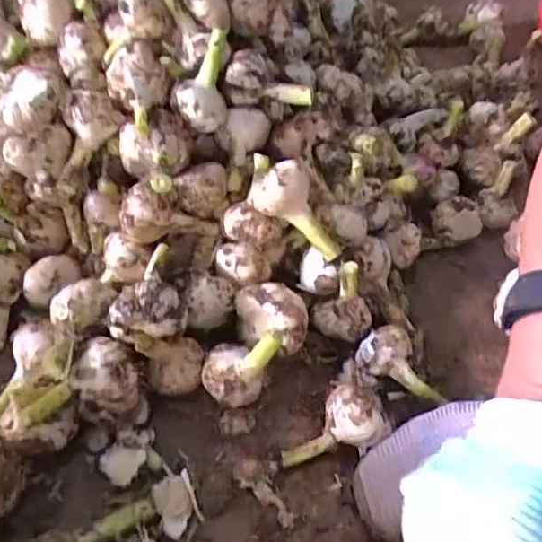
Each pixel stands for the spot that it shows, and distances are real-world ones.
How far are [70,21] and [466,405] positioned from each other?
1.661 ft

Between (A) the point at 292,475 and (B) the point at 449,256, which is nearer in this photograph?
(A) the point at 292,475

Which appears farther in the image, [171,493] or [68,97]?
[68,97]

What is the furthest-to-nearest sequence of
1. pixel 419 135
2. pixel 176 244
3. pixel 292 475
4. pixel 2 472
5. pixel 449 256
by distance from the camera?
1. pixel 419 135
2. pixel 449 256
3. pixel 176 244
4. pixel 292 475
5. pixel 2 472

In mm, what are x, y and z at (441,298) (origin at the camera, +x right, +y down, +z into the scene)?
(169, 27, 557)

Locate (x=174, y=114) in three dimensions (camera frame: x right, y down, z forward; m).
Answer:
(-0.082, -0.133, 0.475)

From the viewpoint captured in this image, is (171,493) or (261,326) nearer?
(171,493)

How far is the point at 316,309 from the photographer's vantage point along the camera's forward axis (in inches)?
19.89

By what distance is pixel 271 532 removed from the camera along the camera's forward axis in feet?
1.282

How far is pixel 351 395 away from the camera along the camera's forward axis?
430 mm

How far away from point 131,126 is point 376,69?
41.8cm

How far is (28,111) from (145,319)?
0.652ft

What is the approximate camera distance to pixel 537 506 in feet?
0.626

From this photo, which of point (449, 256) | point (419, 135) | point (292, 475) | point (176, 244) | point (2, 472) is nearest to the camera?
point (2, 472)

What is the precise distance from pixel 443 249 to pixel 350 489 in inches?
11.34

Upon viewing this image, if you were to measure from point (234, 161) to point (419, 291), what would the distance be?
22.2 cm

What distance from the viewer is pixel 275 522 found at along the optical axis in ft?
1.298

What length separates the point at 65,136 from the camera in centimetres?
46.9

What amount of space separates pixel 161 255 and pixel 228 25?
0.233 metres

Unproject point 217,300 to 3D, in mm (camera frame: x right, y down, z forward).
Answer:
(-45, 24, 470)

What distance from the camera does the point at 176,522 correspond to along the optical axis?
1.265ft

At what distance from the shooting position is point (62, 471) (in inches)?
16.29

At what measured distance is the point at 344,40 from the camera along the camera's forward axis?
2.409ft
